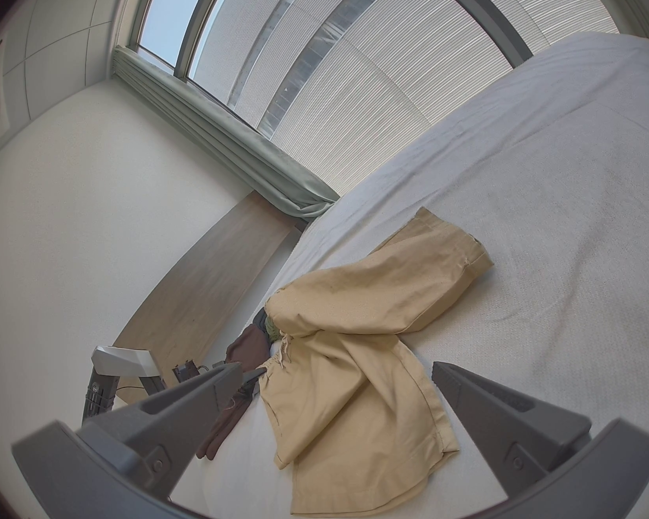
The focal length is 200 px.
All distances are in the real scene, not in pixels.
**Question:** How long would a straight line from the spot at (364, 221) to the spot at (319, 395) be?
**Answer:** 47.5 cm.

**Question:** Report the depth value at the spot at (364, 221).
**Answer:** 58.7 cm.

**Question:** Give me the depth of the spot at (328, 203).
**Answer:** 135.1 cm.

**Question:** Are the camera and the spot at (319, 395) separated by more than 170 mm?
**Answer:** Yes.

